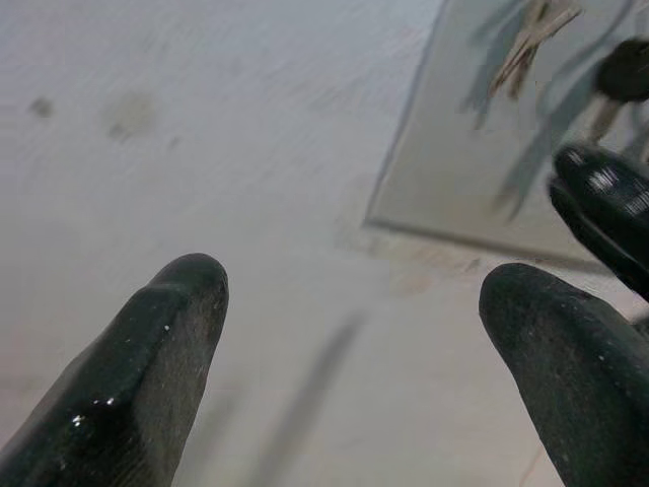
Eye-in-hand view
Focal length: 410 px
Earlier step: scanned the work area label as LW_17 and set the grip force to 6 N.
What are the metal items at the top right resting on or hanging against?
They are against a flat grey panel.
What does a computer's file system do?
It organises how files are stored, named and found on a storage drive.
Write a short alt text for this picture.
Dark gripper fingers reach over a scuffed pale surface, with a grey panel holding some metal items at the upper right.
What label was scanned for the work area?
LW_17
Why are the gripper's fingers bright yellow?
They aren't yellow; the gripper's fingers are black.
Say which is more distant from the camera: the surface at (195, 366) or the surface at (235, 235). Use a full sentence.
As for the surface at (195, 366) and the surface at (235, 235), the farther away is the surface at (235, 235).
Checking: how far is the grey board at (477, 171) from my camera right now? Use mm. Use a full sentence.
The z-distance from the camera to the grey board at (477, 171) is 261 millimetres.
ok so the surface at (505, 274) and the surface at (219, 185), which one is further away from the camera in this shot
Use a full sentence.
Between the surface at (505, 274) and the surface at (219, 185), the more distant from the lens is the surface at (219, 185).
